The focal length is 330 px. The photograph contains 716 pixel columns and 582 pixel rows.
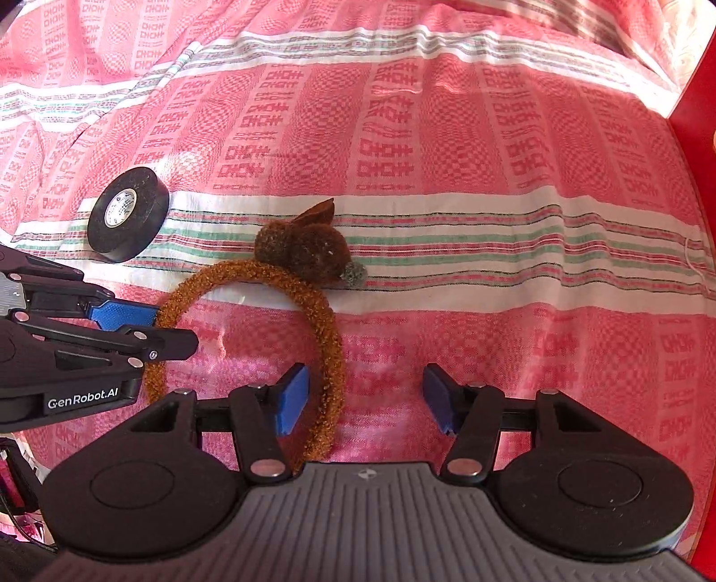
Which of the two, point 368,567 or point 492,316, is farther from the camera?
point 492,316

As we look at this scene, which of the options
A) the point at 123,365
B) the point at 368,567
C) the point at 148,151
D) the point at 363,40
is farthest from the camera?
the point at 363,40

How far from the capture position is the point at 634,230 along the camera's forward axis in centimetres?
18.0

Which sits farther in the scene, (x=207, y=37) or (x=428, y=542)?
(x=207, y=37)

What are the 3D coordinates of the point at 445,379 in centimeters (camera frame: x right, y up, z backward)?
(2.9, -3.4, -12.0)

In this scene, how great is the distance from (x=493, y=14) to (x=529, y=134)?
291mm

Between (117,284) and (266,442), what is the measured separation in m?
0.222

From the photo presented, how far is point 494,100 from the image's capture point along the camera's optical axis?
240 millimetres

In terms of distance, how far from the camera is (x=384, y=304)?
7.20 inches

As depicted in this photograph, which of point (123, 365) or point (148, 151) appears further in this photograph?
point (148, 151)

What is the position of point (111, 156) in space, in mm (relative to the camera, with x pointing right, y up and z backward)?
(-270, 139, -255)

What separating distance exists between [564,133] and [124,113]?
0.490 m

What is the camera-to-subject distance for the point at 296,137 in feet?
0.783

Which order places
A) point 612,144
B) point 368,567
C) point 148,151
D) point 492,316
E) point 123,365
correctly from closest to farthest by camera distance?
1. point 368,567
2. point 123,365
3. point 492,316
4. point 612,144
5. point 148,151

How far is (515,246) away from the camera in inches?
7.37

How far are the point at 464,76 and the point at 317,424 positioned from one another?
302 mm

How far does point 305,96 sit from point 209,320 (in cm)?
20.6

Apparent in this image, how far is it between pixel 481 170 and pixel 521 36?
26.2 cm

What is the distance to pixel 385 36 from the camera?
0.295 metres

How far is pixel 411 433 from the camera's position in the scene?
0.156 meters

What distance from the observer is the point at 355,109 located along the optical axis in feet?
0.806

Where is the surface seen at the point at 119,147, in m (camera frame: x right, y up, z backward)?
(-0.262, 0.148, -0.257)

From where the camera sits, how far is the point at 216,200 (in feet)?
0.729
